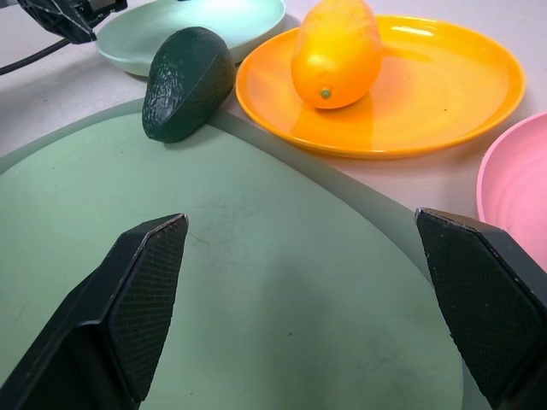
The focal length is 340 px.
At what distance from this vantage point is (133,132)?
24.8cm

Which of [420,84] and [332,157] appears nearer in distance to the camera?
[332,157]

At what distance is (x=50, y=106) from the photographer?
0.300m

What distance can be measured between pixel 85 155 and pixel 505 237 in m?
0.245

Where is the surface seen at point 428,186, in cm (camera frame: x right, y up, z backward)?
(8.7, 1.0, -18.4)

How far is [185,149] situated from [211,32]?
89 millimetres

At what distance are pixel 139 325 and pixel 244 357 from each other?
0.256ft

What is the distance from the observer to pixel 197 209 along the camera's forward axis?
7.49 inches

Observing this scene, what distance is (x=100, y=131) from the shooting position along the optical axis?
0.835 ft

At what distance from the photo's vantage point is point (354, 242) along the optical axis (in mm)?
164

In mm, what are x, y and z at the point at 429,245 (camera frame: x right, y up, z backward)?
(44, -11, -92)

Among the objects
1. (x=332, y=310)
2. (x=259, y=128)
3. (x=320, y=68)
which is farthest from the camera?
(x=259, y=128)

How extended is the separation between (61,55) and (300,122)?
312 mm

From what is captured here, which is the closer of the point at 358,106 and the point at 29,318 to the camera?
the point at 29,318

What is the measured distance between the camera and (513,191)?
6.40 inches

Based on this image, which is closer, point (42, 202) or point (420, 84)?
point (42, 202)

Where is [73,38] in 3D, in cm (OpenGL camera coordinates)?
(-13.9, 11.8, -23.7)

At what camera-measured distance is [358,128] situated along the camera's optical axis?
0.219 metres

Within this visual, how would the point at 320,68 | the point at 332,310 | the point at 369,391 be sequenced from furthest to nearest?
1. the point at 320,68
2. the point at 332,310
3. the point at 369,391

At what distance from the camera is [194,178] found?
0.682ft

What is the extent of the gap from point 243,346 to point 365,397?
0.162 feet

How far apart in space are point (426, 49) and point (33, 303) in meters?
0.318

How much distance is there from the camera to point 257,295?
0.151 m
